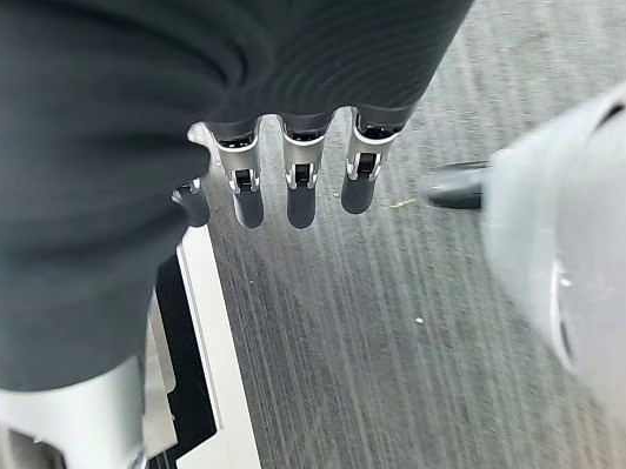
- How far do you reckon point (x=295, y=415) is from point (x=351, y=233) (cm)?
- around 48.0 cm
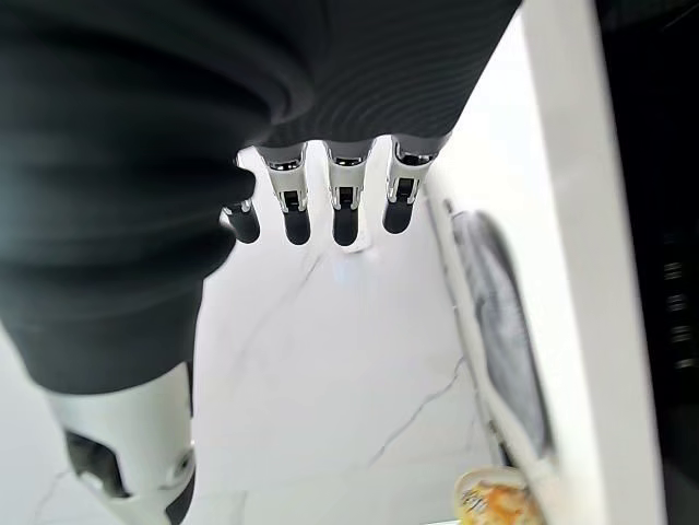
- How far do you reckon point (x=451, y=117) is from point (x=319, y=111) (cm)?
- around 3.6 cm
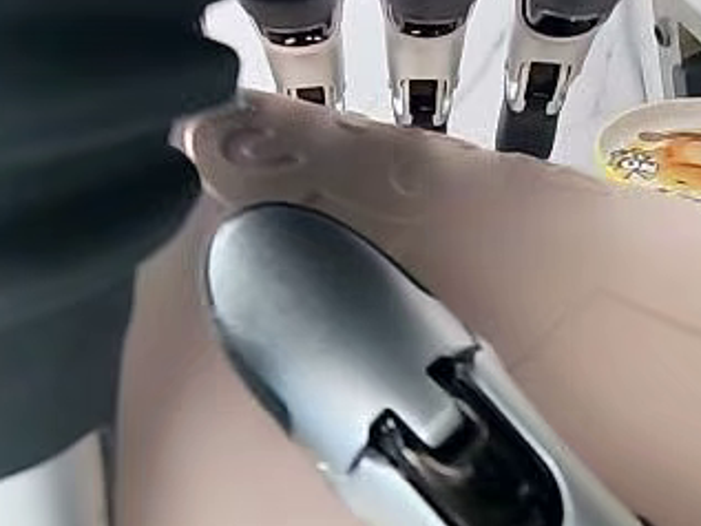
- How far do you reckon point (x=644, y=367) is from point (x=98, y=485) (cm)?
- around 8.6 cm
